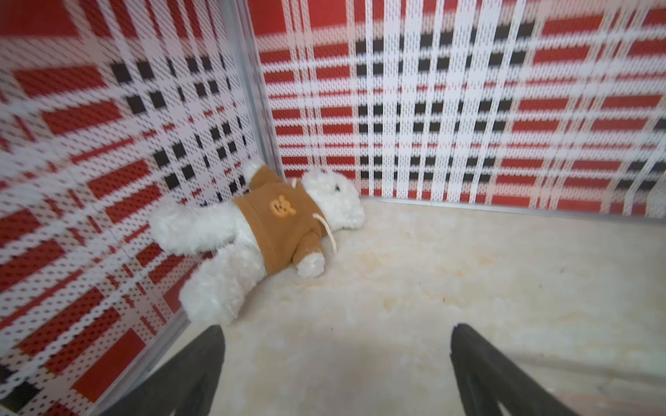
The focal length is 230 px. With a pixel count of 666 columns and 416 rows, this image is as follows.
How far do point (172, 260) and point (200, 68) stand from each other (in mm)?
280

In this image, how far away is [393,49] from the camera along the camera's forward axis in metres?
0.406

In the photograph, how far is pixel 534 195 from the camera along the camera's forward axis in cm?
46.7

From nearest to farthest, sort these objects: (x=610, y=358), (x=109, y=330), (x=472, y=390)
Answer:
(x=472, y=390) → (x=610, y=358) → (x=109, y=330)

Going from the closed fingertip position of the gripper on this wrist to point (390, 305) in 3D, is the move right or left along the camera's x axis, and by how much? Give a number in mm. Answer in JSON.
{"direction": "right", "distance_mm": 68}

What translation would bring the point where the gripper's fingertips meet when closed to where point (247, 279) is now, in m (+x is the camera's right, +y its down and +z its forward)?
(-0.108, 0.034, 0.189)

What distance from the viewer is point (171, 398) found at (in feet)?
0.219

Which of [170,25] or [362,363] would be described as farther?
[170,25]

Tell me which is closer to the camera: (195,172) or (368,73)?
(195,172)

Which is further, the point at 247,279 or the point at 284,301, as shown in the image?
the point at 284,301

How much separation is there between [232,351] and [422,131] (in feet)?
1.497

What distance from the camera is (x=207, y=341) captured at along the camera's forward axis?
0.085 m

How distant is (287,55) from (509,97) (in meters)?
0.407

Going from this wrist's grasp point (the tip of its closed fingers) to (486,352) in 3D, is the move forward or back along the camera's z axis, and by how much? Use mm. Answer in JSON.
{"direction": "back", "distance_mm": 18}

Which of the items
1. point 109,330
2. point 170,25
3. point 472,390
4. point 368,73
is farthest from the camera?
point 368,73

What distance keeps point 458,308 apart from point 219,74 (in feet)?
1.634

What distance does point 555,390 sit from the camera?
0.215 m

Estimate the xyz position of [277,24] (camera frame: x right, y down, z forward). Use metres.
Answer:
(-0.109, -0.314, 0.431)

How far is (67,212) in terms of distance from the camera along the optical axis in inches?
9.26

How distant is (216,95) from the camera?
402 mm

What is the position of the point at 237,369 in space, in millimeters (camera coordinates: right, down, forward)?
(-106, 165, 251)

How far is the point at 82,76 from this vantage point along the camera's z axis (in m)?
0.238

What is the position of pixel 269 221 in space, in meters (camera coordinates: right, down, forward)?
(-0.095, 0.021, 0.330)

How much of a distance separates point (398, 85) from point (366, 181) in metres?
0.198

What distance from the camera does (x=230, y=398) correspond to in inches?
9.07

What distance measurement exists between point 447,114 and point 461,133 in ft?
0.144

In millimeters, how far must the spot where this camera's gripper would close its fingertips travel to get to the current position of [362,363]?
186
